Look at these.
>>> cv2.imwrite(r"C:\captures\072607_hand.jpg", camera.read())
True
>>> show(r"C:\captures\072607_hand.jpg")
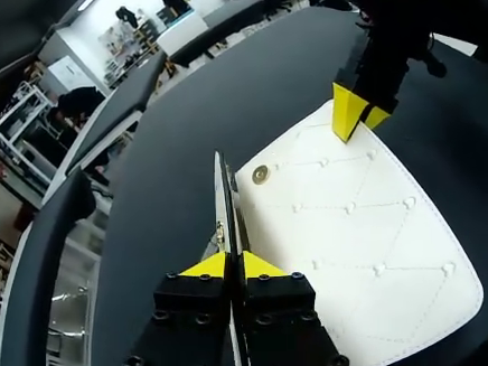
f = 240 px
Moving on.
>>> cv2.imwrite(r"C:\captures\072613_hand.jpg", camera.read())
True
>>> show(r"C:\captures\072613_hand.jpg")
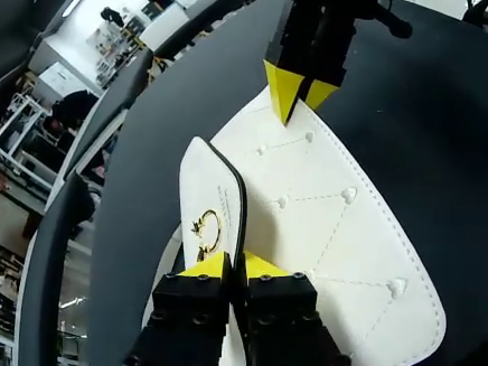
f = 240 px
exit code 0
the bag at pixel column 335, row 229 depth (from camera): 10.1 centimeters
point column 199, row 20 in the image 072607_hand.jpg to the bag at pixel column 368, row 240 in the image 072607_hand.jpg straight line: 160.8 centimeters
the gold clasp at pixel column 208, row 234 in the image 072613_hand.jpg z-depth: 14.3 centimeters
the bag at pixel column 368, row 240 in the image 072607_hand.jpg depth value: 12.2 centimeters
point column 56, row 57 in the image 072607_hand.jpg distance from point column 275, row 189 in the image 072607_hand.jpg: 620.9 centimeters
